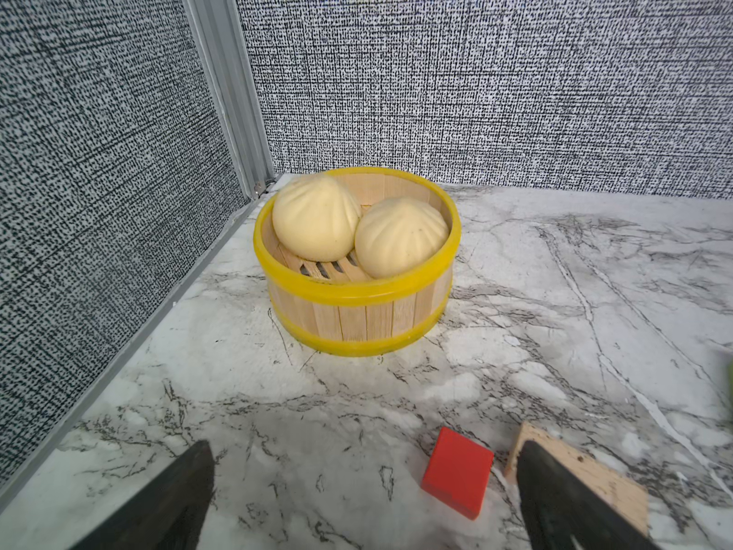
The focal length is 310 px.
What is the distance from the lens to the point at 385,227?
22.7 cm

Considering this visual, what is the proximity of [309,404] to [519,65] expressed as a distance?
409 mm

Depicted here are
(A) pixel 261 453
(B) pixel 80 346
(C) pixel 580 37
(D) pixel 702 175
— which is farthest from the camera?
(D) pixel 702 175

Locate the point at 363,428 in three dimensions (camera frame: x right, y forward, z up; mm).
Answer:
(-2, 192, -91)

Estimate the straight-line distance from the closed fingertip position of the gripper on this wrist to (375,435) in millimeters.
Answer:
105

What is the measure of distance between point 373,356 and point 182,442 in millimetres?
134

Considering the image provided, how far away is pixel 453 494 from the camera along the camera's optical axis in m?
0.155

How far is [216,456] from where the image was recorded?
0.183m

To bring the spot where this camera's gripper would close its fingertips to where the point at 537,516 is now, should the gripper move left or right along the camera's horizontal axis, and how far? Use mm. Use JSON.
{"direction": "right", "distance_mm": 39}

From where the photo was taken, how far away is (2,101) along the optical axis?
0.210 meters

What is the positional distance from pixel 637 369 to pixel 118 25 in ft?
1.641

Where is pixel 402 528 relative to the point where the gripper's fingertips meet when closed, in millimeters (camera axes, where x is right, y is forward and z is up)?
(20, 64, -70)

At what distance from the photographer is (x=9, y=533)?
0.524 feet

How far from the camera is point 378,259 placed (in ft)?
0.743

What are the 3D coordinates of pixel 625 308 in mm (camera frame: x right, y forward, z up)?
(211, 253, -26)

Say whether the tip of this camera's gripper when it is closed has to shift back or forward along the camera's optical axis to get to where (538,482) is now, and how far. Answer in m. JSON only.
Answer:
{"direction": "back", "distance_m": 0.020}

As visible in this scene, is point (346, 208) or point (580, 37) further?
point (580, 37)

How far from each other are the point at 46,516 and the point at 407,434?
20.6 centimetres

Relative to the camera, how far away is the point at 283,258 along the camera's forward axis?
9.96 inches

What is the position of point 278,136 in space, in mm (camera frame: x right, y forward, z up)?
(-132, 466, 194)

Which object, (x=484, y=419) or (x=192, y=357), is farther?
(x=192, y=357)

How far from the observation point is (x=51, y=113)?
0.777 ft

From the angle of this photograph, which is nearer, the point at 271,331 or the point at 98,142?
the point at 271,331

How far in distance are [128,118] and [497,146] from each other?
0.423 metres

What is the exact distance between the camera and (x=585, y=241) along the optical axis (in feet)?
1.034

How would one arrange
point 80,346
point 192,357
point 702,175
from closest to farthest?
point 192,357 → point 80,346 → point 702,175

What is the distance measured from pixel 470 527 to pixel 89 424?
0.244m
